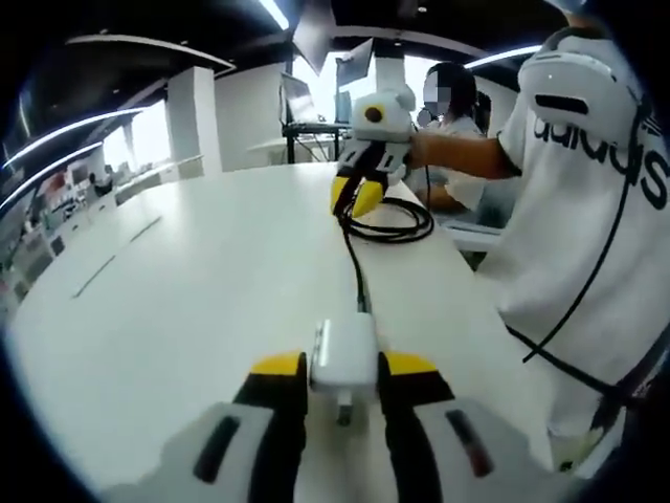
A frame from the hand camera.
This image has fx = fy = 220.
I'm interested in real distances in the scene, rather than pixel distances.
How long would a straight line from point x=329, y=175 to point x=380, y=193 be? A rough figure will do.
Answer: ~404mm.
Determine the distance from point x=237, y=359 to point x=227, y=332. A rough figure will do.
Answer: ~29mm.
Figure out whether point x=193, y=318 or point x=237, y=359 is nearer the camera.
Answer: Point x=237, y=359.
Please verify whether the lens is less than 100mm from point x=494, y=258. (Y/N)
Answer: N.
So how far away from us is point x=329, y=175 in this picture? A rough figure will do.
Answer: ~576mm.
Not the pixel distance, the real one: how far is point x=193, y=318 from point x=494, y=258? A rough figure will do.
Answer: ~415mm.
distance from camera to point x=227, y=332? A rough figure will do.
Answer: ~156mm.
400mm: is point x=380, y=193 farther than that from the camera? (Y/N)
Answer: N.
